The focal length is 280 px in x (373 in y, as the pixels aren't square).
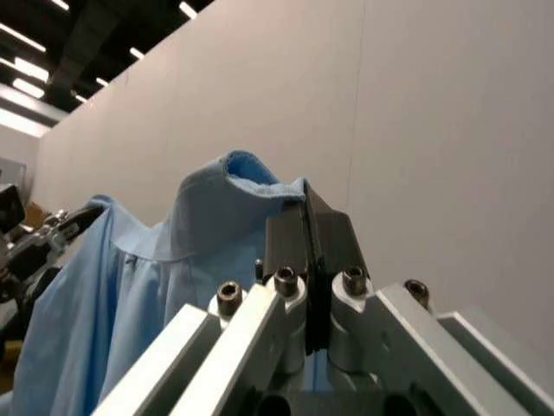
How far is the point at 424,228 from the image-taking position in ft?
2.032

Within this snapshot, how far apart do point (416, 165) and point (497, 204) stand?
16.5cm

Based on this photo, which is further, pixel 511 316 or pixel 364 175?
pixel 364 175

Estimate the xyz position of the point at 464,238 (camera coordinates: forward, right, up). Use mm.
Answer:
(569, 388, -45)

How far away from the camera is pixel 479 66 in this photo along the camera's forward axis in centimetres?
59.3

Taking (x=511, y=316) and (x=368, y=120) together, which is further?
(x=368, y=120)

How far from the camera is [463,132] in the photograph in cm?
59.6

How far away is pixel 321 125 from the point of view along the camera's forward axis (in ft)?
2.710

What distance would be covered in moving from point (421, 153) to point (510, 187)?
0.171 metres

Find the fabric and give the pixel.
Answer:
(234, 199)

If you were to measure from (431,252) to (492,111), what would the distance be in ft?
0.809

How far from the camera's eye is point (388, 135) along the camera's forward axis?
70.2 centimetres

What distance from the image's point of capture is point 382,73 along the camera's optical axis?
73.5 centimetres

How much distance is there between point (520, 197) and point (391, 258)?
0.829 feet

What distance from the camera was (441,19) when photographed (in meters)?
0.655

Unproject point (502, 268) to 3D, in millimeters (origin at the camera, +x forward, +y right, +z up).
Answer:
(523, 430, -83)

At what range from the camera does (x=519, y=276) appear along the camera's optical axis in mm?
506
